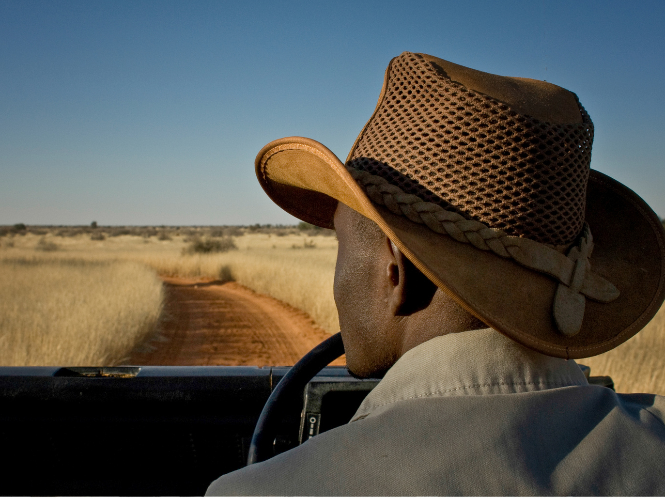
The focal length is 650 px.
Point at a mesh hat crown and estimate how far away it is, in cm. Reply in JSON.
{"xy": [477, 154], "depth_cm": 51.6}
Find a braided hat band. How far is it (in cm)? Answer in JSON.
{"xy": [505, 246], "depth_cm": 50.8}
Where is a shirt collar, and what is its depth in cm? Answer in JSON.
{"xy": [469, 370], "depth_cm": 46.7}
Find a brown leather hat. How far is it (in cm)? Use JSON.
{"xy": [492, 203], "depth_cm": 51.5}
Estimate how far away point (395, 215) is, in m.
0.527
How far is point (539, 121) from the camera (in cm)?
52.2
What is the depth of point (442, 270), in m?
0.489
